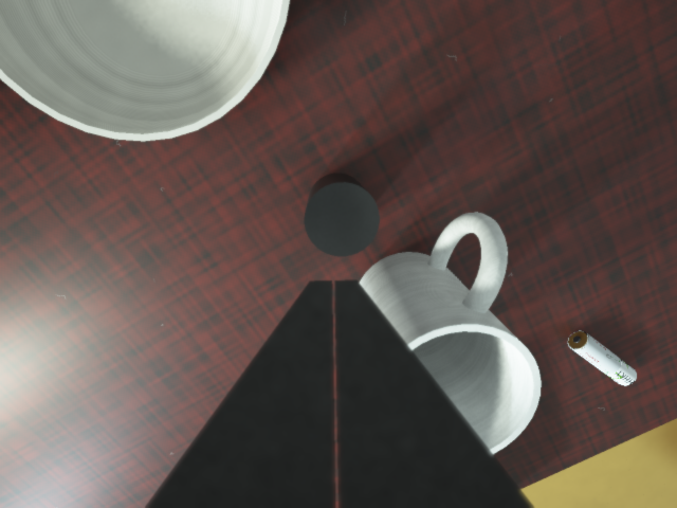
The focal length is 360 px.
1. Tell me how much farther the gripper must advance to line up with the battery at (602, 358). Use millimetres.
91
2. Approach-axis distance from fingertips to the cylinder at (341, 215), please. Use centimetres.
6.5
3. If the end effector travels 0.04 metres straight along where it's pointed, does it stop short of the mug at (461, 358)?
yes
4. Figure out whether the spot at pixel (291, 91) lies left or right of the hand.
left
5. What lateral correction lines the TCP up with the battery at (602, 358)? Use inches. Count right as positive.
+7.0
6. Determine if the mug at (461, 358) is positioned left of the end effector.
no
